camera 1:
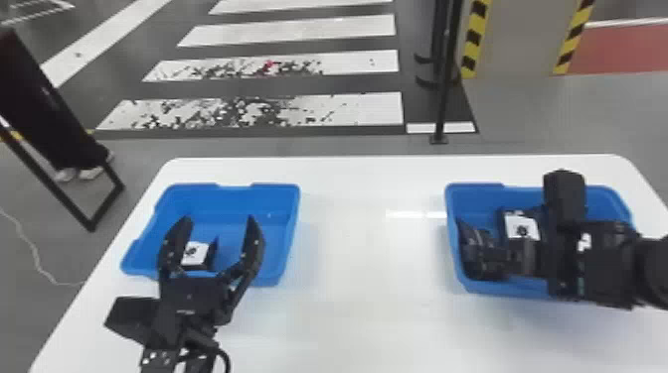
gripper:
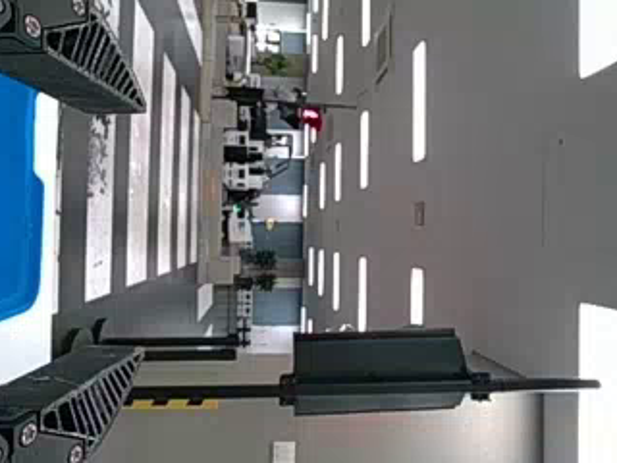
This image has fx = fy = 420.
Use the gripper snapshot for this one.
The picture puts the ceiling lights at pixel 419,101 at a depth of 4.45 m.
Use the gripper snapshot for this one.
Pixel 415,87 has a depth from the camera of 4.58 m.
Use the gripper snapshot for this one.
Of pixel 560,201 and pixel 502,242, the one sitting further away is pixel 502,242.
